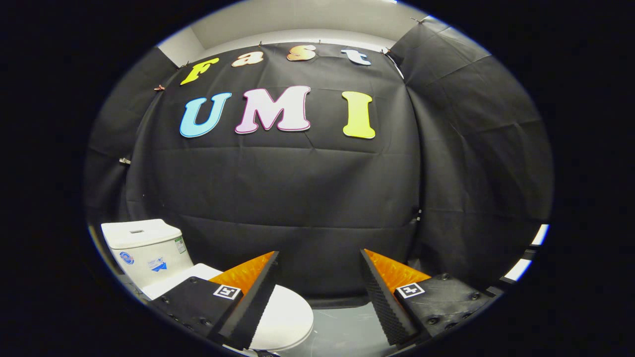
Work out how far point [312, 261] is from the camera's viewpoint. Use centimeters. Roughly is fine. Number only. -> 65
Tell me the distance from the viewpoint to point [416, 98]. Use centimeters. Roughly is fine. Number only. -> 69
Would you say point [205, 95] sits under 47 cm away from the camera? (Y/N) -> N
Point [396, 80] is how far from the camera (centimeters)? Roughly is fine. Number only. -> 75
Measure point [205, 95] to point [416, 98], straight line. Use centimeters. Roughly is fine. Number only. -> 126
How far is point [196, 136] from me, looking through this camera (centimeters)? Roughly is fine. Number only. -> 62
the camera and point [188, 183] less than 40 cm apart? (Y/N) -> N
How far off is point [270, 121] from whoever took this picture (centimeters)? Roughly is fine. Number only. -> 68
